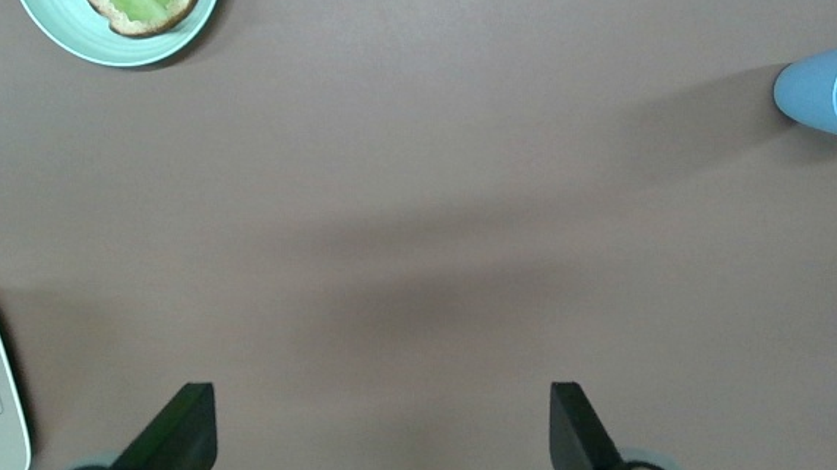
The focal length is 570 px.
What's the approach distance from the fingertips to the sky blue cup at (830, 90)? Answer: 0.275 meters.
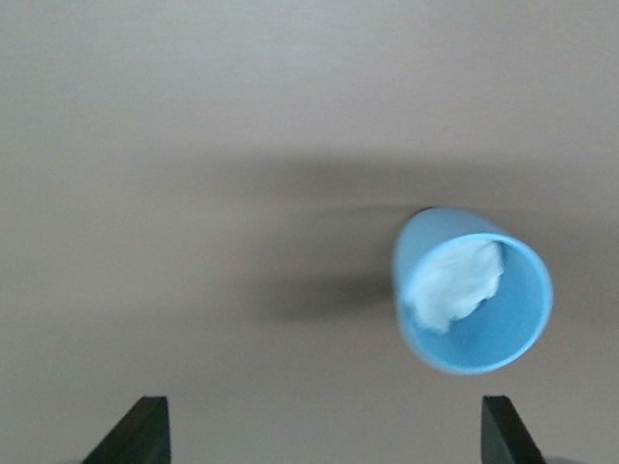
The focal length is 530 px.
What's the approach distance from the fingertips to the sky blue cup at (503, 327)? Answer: 0.143 meters.
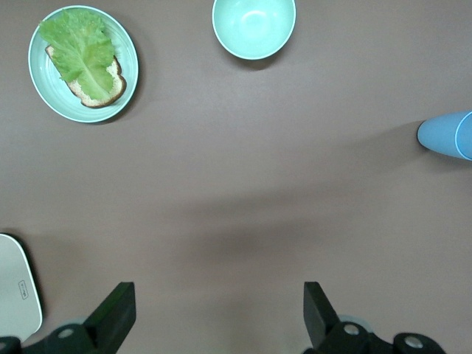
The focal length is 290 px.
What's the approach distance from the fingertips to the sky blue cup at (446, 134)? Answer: 0.272 meters.
